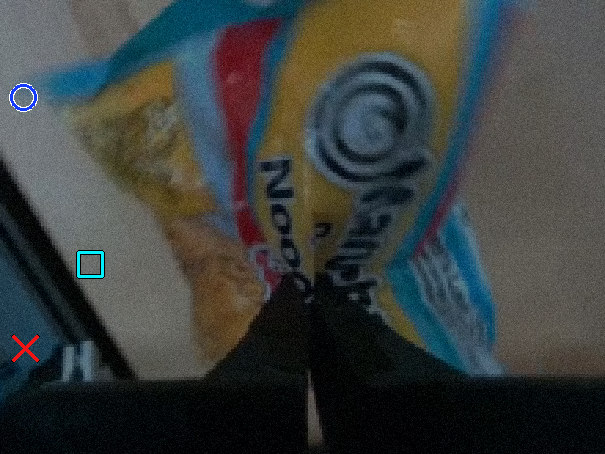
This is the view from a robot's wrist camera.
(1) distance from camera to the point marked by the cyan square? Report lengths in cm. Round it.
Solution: 20 cm
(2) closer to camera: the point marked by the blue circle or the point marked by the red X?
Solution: The point marked by the blue circle
